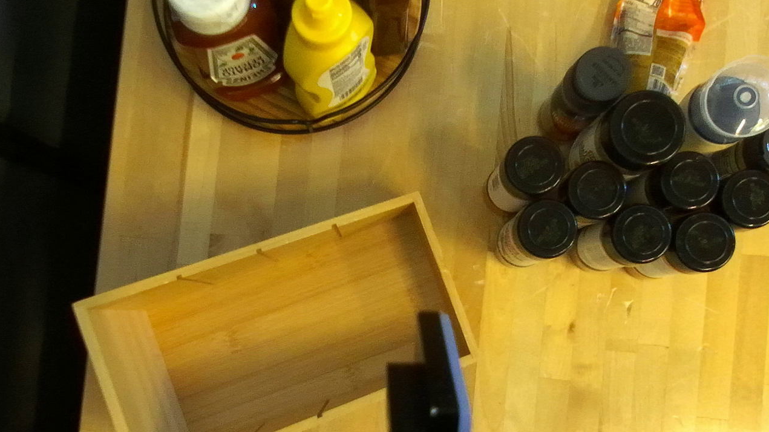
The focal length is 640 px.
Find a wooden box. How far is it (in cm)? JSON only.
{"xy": [245, 342], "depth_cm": 57.2}
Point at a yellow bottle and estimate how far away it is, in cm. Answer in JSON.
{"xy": [330, 65], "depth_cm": 45.2}
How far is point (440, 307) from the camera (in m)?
0.569
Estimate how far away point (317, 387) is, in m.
0.569
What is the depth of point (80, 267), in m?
0.831
